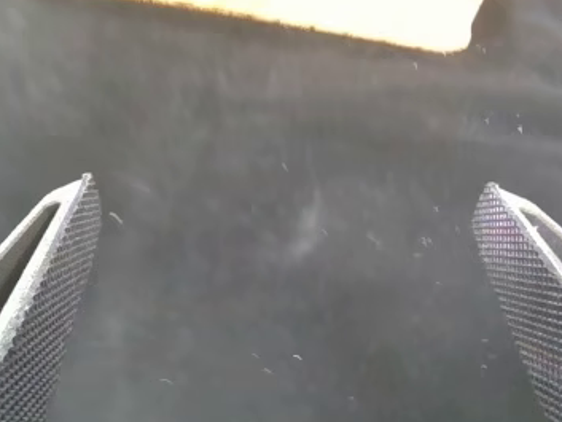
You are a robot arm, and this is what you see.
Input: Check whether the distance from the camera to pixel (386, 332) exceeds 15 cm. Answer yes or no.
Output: yes
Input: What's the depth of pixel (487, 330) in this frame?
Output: 29.6 cm
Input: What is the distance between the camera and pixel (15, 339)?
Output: 8.5 cm
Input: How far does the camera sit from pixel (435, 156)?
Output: 36.7 cm
